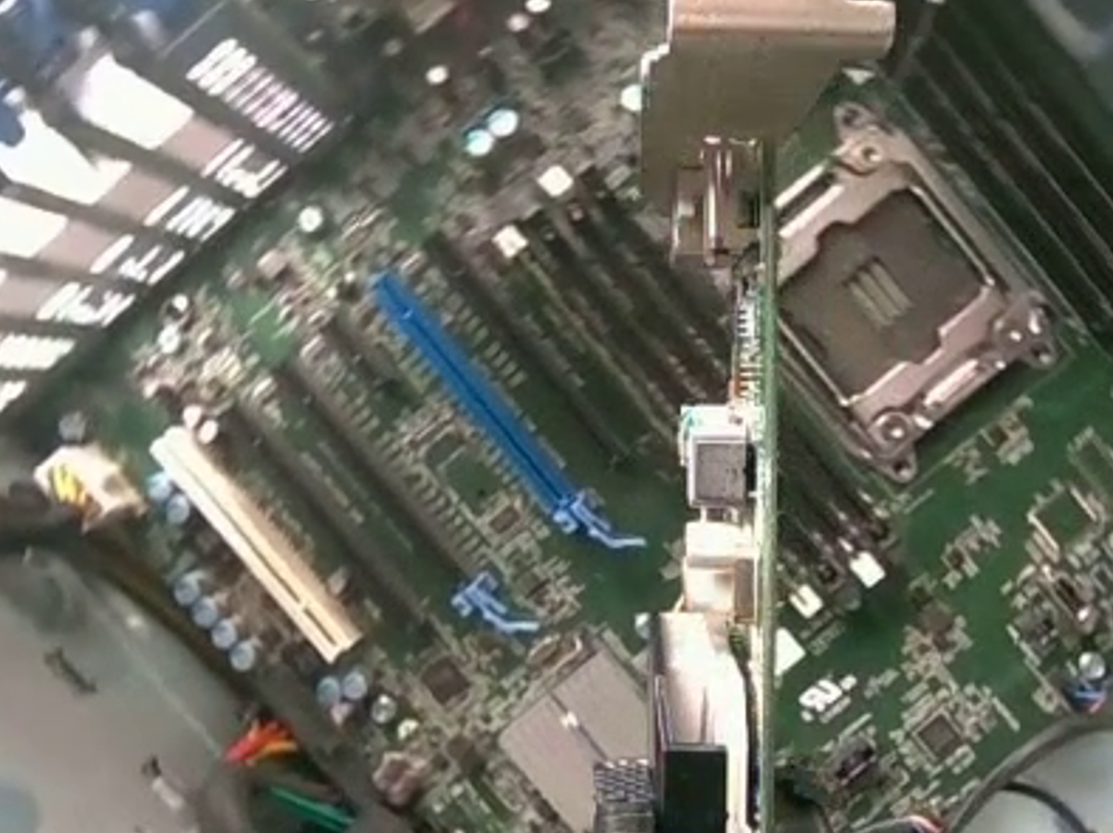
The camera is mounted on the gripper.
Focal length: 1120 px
With the gripper opened to 12 cm, will the processor socket fit between the fingers? yes
Please estimate how far the motherboard near x=391, y=427 lies from the processor socket near x=905, y=303. (in cm) Reply in plain English. About 16.5 cm.
